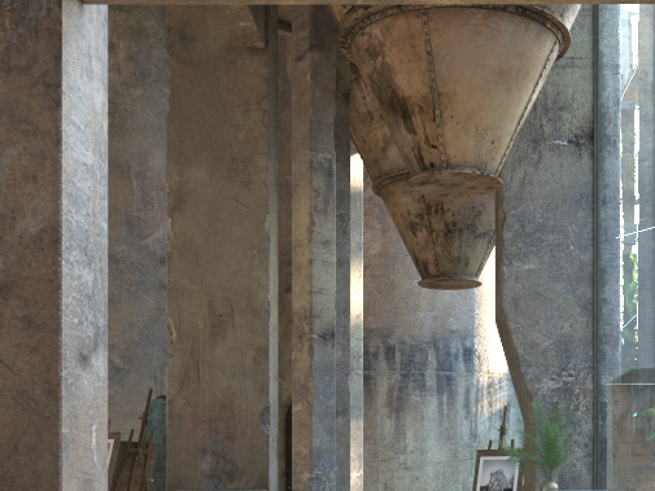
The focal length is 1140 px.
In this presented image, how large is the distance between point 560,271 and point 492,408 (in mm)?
7561

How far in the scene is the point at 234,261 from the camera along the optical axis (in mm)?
12468

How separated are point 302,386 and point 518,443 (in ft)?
28.6

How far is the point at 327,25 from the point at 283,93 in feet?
27.9

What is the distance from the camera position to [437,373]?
60.8 feet

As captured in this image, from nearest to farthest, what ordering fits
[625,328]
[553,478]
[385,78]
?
[385,78]
[553,478]
[625,328]

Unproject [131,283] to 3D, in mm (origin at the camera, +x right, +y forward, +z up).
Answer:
(-3225, 19569, -655)

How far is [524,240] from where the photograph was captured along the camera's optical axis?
1171 centimetres

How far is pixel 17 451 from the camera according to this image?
5.20 metres

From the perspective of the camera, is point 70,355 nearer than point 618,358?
Yes

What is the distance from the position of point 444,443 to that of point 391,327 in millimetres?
2085

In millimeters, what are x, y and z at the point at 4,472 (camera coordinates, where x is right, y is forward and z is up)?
(-1452, 5186, -1015)

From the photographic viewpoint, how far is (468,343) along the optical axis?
18.8 m

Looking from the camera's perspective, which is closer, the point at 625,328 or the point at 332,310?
the point at 332,310

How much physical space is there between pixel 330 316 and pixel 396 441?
727cm

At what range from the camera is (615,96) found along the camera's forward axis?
27.2 m

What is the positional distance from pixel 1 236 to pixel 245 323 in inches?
275

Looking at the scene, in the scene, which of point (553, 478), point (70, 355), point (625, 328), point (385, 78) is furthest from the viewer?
point (625, 328)

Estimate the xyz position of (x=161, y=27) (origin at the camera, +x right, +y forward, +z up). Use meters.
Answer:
(-2.73, 20.71, 3.53)

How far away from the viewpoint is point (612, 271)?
25.6 metres

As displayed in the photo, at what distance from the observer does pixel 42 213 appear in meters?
5.41

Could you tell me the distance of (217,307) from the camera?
12.4m

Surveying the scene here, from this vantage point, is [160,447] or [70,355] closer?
[70,355]
